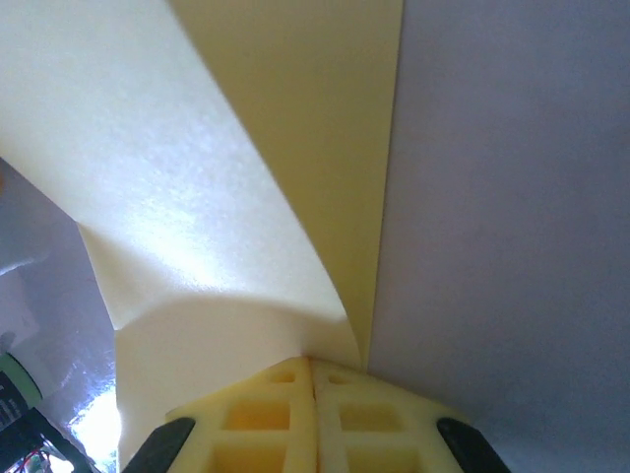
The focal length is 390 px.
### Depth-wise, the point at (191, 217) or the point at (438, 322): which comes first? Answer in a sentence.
That would be the point at (438, 322).

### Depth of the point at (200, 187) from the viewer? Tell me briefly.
8.1 cm.

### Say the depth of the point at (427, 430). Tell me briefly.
Depth: 6.0 cm.

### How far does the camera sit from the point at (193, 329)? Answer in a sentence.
I'd say 11.1 cm.

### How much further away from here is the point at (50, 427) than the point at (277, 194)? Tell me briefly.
By about 28.5 cm.

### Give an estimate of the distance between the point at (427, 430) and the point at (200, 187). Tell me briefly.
About 6.2 cm apart.

